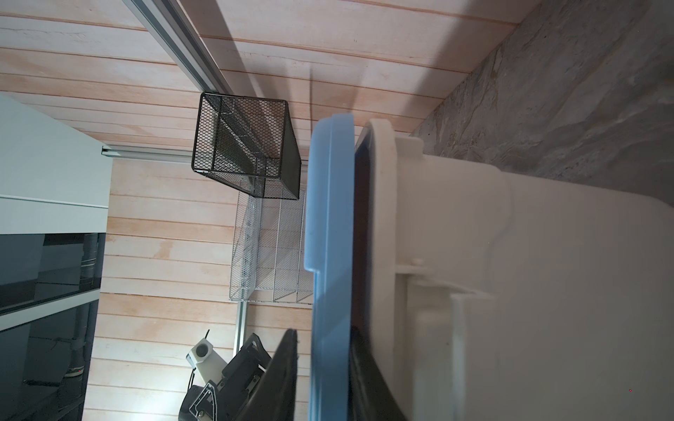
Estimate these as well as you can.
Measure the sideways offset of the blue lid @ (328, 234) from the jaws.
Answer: 4 millimeters right
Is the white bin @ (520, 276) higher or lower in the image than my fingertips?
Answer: higher
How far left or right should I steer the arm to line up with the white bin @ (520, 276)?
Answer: 92 millimeters right
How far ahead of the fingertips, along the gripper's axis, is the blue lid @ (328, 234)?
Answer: 5 millimeters
